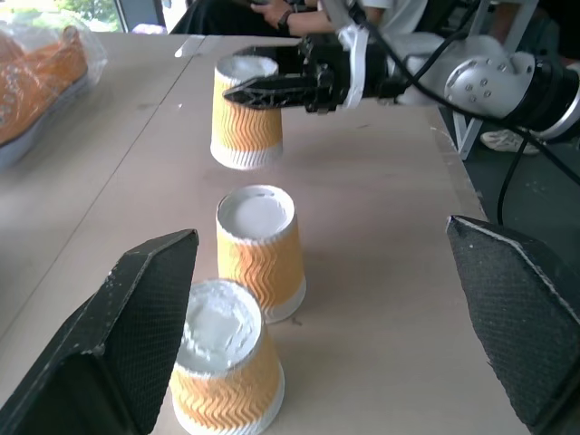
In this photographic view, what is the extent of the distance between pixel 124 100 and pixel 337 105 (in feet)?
1.145

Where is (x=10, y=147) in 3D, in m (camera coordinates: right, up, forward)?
(-0.296, 0.076, 0.372)

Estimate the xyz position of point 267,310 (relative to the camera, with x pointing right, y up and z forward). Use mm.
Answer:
(-17, -66, 260)

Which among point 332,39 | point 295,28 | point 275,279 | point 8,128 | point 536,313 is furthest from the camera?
point 295,28

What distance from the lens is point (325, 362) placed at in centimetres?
25.0

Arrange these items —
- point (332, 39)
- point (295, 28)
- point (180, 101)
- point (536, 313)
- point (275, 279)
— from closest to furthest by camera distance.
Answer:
1. point (536, 313)
2. point (275, 279)
3. point (332, 39)
4. point (180, 101)
5. point (295, 28)

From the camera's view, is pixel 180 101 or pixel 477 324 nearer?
pixel 477 324

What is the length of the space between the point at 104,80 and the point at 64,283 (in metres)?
0.372

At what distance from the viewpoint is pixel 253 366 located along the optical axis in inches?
7.02

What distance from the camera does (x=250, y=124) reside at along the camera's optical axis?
11.83 inches

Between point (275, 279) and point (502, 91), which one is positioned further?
point (502, 91)

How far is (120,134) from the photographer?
1.439 ft

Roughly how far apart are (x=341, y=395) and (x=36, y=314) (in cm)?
23.7

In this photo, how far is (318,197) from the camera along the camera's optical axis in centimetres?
36.1

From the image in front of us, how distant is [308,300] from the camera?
0.929 ft

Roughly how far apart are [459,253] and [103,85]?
573 mm

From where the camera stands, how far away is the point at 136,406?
0.210ft

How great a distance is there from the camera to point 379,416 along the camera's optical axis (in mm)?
226

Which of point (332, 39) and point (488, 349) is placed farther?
point (332, 39)

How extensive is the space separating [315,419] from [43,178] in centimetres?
36.2

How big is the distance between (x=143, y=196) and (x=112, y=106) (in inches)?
7.86

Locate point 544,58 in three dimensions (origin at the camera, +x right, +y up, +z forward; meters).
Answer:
(0.204, 0.130, 0.284)

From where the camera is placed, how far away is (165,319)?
7.6 centimetres
